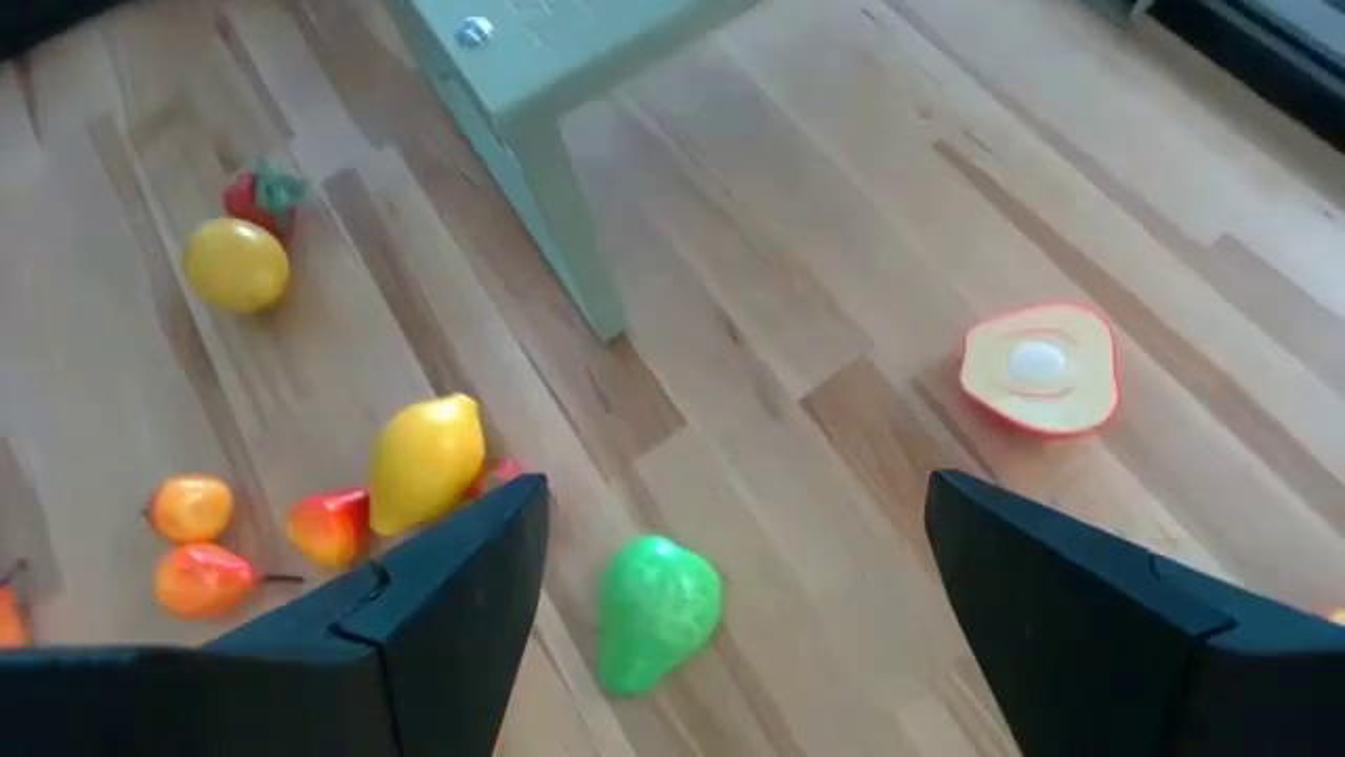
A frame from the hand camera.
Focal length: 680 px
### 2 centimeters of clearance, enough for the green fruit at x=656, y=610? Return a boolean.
False

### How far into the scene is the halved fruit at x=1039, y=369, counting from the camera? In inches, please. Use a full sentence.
Measured from the camera, the halved fruit at x=1039, y=369 is 10.3 inches away.

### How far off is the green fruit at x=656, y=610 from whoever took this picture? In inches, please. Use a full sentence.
The distance between the lens and the green fruit at x=656, y=610 is 9.9 inches.

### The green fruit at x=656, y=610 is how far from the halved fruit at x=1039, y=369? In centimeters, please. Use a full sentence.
The halved fruit at x=1039, y=369 and the green fruit at x=656, y=610 are 17.3 centimeters apart.

